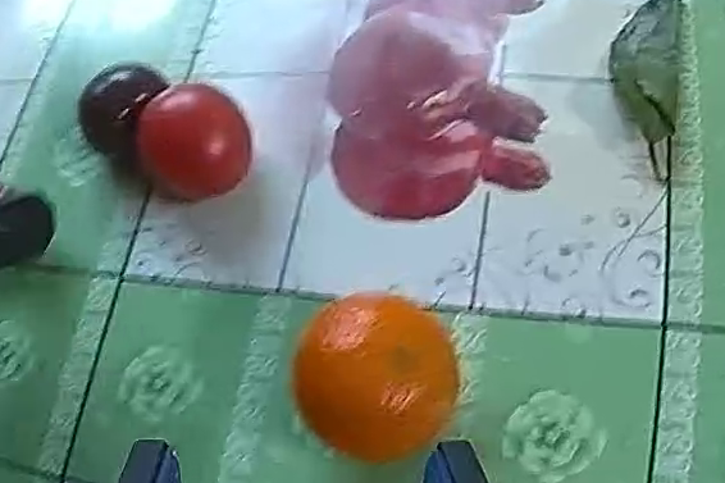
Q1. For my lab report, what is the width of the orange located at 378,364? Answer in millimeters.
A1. 35

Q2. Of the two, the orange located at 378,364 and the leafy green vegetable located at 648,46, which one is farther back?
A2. leafy green vegetable

